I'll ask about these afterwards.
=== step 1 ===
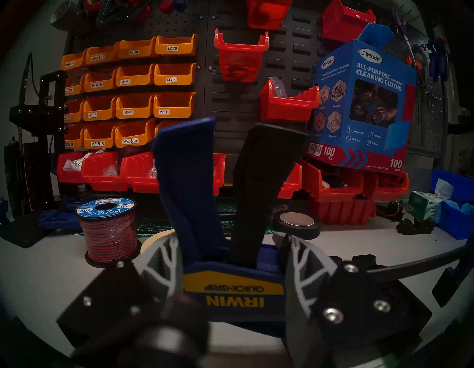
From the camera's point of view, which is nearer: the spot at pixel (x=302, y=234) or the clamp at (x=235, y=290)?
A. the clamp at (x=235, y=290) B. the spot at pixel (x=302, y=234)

A.

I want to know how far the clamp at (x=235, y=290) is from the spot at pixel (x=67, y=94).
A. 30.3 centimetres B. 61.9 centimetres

B.

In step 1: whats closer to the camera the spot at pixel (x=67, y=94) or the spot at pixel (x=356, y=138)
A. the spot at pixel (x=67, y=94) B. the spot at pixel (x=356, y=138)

B.

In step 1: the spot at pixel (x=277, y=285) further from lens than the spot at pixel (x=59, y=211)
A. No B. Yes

A.

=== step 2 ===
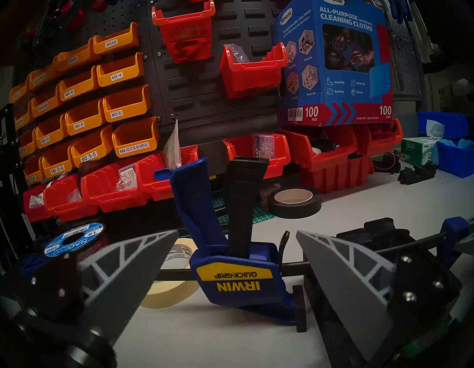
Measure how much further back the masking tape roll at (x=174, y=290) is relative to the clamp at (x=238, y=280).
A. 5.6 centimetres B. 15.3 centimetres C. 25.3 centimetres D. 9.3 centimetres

A.

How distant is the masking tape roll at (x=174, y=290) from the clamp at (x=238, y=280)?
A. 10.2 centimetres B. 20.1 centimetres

A.

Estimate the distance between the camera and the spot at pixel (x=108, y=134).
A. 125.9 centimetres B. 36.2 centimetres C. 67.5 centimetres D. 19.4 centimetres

B.

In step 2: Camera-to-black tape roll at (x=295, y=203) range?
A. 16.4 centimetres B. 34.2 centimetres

B.

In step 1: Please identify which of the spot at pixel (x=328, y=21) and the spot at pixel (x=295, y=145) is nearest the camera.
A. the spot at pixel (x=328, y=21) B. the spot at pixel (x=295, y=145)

B.

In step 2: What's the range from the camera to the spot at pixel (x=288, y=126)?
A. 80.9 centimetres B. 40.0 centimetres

B.

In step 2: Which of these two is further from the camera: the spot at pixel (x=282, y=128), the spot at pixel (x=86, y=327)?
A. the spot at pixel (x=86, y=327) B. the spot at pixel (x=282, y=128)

B.

